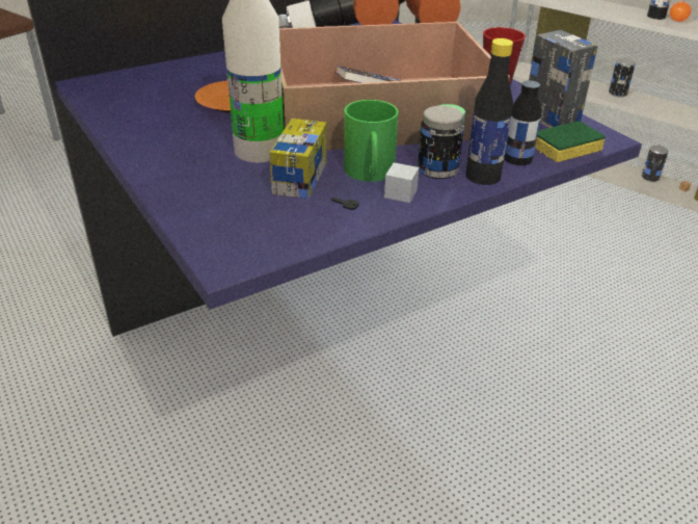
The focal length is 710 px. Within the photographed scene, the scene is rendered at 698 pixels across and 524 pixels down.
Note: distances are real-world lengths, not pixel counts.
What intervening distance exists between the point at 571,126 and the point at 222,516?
1.042 meters

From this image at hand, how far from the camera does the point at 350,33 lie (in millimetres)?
1442

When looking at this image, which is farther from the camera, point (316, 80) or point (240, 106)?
point (316, 80)

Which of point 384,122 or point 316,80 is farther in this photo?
point 316,80

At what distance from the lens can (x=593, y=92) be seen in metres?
2.521

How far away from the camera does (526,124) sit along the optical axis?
1179 millimetres

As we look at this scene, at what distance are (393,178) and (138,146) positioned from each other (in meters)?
0.474

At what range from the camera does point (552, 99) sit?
131.9cm

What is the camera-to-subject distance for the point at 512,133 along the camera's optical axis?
120.1 cm

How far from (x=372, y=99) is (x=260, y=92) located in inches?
7.78

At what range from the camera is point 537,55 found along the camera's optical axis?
1.318m

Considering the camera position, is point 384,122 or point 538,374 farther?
point 538,374

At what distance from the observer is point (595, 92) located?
2.522 metres

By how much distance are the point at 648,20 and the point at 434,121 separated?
5.076ft

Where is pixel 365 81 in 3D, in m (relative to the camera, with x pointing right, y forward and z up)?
(0.029, 1.275, 0.326)

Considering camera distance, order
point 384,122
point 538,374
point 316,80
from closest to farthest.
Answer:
point 384,122, point 316,80, point 538,374

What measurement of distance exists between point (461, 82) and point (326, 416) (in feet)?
2.817

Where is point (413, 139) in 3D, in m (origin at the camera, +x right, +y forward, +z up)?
(0.118, 1.279, 0.222)

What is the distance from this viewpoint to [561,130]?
127.4 cm

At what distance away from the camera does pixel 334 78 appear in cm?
149.3

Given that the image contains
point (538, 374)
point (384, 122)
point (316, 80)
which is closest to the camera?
point (384, 122)

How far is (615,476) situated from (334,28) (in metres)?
1.142

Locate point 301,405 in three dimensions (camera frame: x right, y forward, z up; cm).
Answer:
(-11.4, 171.2, -34.8)
